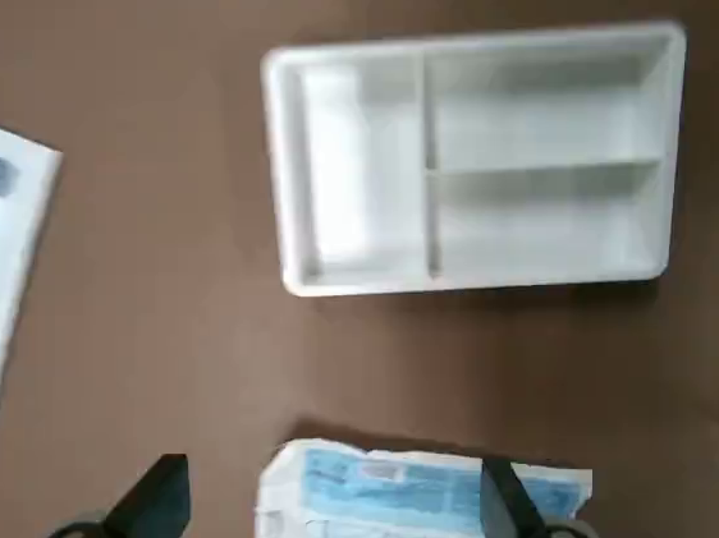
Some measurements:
- Quick sanity check: is the flat blue-white pack located at x=418, y=515 closer than 50 cm to the end effector tips? (Y/N)
- Y
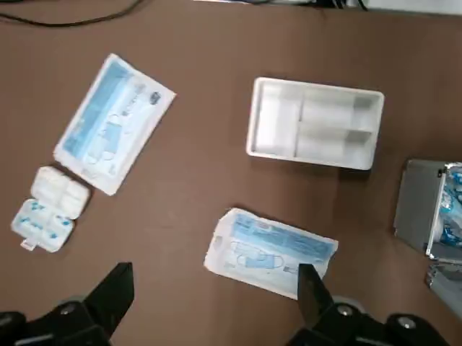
- Quick sanity check: is the blue-white pack located at x=268, y=251 closer than 100 cm to the end effector tips? (Y/N)
- Y
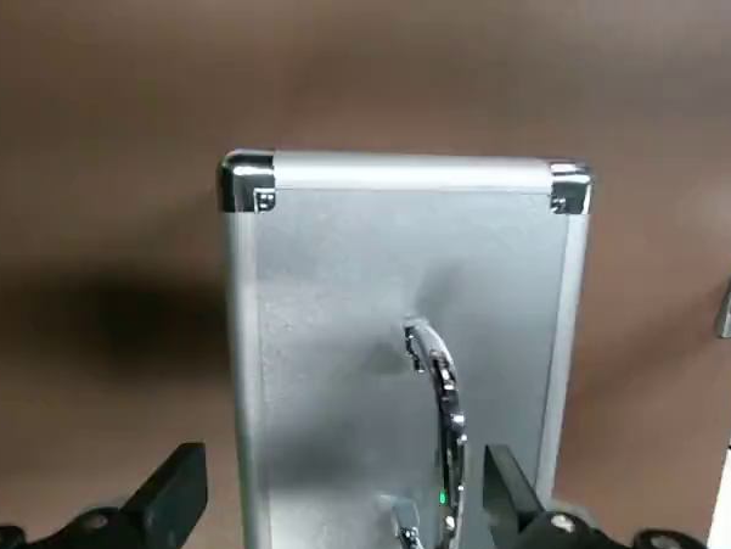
- Quick sanity check: is the closed case located at x=335, y=365 closer than 3 cm to the end effector tips? (Y/N)
- N
